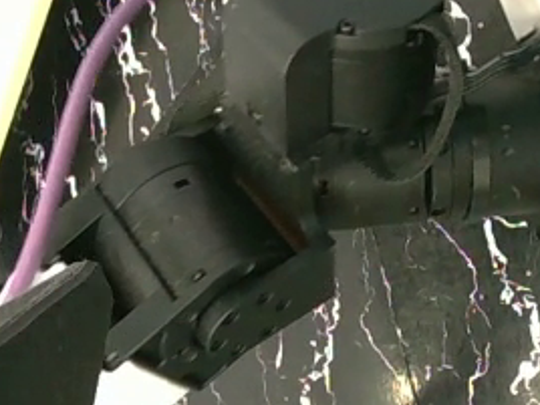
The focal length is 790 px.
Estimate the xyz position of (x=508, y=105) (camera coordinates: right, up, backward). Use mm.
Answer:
(88, 36, -285)

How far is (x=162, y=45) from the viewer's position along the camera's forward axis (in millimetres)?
629

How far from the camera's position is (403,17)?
0.739ft

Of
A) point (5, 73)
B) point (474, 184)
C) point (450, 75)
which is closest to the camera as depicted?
point (450, 75)

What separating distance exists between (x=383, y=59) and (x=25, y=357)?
150mm

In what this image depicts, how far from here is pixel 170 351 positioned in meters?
0.261

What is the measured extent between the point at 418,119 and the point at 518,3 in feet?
0.330

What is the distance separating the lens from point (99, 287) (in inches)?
5.92

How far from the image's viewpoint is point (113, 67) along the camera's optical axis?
2.211 feet

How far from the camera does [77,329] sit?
0.451 ft

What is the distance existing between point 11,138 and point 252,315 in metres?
0.583

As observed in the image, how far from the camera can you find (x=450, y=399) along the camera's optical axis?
445 millimetres

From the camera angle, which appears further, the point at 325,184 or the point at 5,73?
the point at 5,73

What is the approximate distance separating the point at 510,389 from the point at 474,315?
0.044 metres

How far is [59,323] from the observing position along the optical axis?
129mm

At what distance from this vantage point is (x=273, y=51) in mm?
228

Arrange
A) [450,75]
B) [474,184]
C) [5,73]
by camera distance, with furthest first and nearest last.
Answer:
[5,73]
[474,184]
[450,75]

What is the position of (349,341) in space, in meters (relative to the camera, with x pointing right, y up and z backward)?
(0.050, -0.087, -0.495)

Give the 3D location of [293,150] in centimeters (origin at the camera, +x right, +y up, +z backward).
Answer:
(0.8, 1.7, -25.4)

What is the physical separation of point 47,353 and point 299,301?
166 mm

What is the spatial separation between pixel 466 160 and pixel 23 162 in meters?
0.574

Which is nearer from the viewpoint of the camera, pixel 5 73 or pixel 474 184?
pixel 474 184
